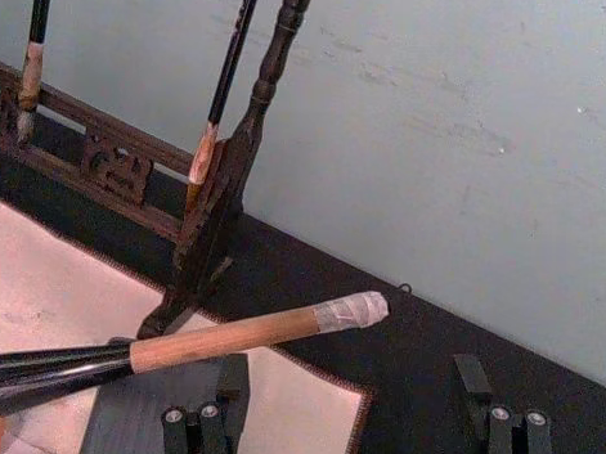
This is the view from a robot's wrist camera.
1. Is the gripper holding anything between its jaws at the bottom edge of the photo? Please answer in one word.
Nothing
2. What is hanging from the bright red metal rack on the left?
The rack is not bright red metal but dark brown with carved details, and brushes hang from it.
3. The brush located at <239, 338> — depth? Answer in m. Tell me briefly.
The camera is 0.226 metres from the brush located at <239, 338>.
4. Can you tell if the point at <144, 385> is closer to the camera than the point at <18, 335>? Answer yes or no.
Yes
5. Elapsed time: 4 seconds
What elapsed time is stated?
4 seconds
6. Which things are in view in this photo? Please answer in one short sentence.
In view are a dark carved rack with hanging brushes, a large brush-like object with a wooden section and a whitish tip, a pale mat with a dark stitched edge, a dark surface, a pale wall and parts of the gripper.
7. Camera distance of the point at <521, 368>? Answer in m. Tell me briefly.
Roughly 0.422 metres from the viewpoint.
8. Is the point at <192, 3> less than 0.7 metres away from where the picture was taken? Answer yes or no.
Yes
